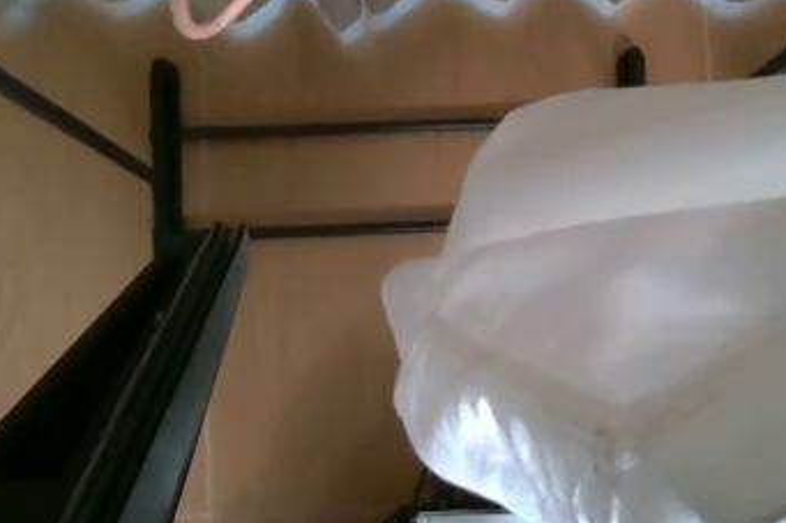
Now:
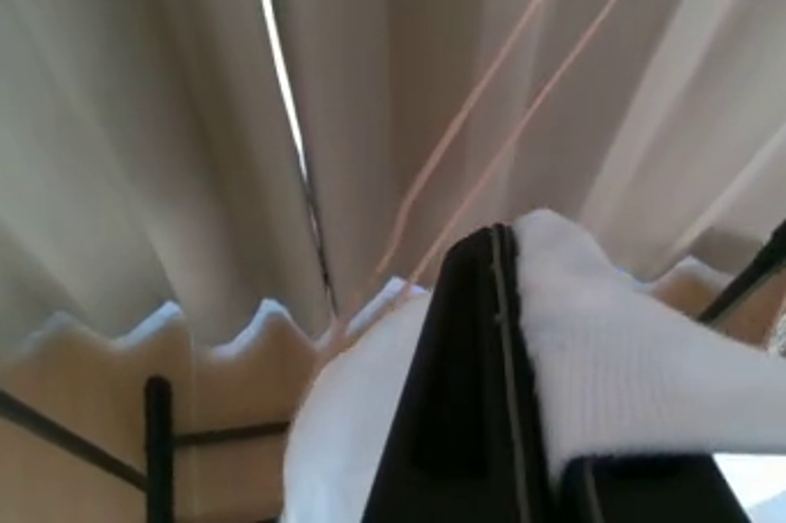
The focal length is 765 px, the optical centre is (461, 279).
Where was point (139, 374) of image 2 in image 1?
[144, 55]
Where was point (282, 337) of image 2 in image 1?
[305, 25]
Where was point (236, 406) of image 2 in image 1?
[250, 101]
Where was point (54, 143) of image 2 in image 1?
out of view
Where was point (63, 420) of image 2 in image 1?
[62, 98]
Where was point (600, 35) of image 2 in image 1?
out of view
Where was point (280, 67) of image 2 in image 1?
out of view
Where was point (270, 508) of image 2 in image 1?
[283, 214]
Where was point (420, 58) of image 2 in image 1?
out of view
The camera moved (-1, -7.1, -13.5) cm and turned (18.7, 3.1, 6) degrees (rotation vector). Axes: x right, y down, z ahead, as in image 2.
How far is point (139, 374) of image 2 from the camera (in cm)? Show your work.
In image 1: (144, 55)
Lens distortion: small
Corrected for the turn = (144, 55) rotated by (-18.7, -3.1, -6) degrees = (97, 344)
Shift in x = 97 - 139 = -42 px
Pixels from centre = 97 - 461 = -364 px
Depth = (focal length * move right - pixels from centre * move ahead) / shift = (765 * (-1) - (-364) * (-13.5)) / (-42) = (-765 - 4914) / (-42) = -5679 / (-42) = 135.2 cm
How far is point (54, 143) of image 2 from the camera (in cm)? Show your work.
In image 1: out of view, so can't triangulate
Estimated depth ~ 86.1 cm
